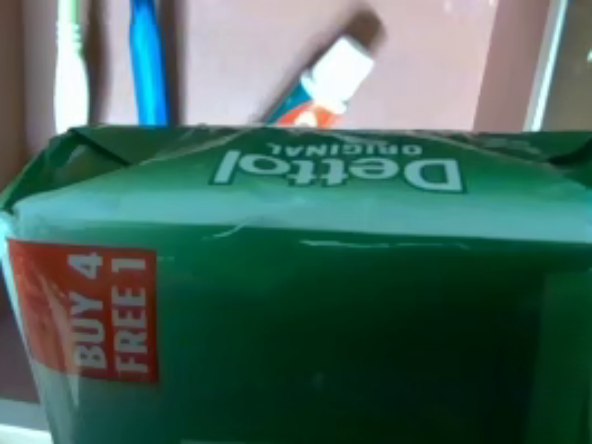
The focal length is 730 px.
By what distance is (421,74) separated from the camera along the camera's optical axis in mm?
286

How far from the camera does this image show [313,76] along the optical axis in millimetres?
287

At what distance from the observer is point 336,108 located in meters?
0.291

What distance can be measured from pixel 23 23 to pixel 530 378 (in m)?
0.288

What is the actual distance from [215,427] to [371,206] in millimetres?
23

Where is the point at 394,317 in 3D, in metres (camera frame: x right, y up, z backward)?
(0.008, -0.007, -0.055)

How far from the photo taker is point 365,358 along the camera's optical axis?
57 mm

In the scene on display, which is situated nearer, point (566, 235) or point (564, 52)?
point (566, 235)

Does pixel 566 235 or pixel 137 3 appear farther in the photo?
pixel 137 3

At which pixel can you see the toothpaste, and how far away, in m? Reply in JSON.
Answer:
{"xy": [325, 65], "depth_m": 0.284}

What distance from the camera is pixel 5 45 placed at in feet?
0.939

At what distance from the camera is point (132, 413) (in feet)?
0.199

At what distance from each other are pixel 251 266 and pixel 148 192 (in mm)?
10

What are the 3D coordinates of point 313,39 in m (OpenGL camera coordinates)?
(0.008, 0.072, -0.286)

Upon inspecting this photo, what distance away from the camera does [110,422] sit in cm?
6.1

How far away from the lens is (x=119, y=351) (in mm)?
58

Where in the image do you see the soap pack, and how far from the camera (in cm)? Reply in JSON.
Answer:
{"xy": [336, 393], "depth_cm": 5.8}

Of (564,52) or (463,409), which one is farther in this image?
(564,52)
